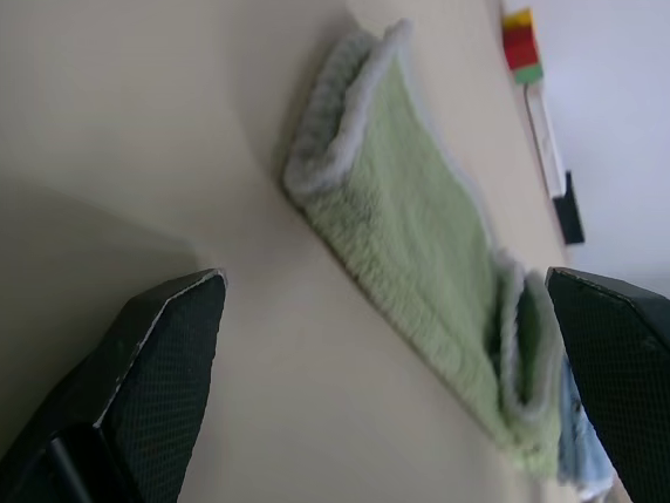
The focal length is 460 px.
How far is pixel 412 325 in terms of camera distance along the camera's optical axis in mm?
169

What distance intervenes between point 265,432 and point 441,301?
0.110 m

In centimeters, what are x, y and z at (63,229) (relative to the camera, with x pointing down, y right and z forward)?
(-0.3, -4.2, 7.2)

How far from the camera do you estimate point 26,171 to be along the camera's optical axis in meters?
0.068

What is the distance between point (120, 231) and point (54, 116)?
2.1cm

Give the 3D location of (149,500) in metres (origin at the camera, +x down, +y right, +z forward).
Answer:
(0.035, -0.026, 0.065)

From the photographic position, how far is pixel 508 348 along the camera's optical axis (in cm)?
24.9

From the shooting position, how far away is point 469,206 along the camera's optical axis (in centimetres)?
24.9

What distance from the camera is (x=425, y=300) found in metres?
0.180

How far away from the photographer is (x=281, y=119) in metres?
0.120

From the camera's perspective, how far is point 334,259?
0.431ft

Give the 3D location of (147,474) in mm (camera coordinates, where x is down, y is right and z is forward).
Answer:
(31, -26, 64)

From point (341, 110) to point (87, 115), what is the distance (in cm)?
7.5

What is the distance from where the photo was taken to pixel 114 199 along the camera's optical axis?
8.0 cm

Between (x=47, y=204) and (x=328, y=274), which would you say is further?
(x=328, y=274)

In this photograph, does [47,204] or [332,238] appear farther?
[332,238]

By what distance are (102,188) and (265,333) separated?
0.153ft

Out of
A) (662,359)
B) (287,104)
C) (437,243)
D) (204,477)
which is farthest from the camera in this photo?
(437,243)

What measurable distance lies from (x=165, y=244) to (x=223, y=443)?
0.132ft

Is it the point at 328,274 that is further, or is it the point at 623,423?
the point at 328,274

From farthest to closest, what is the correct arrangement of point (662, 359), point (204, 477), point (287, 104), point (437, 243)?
point (437, 243) > point (287, 104) > point (204, 477) > point (662, 359)

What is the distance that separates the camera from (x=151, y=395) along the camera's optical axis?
65 millimetres
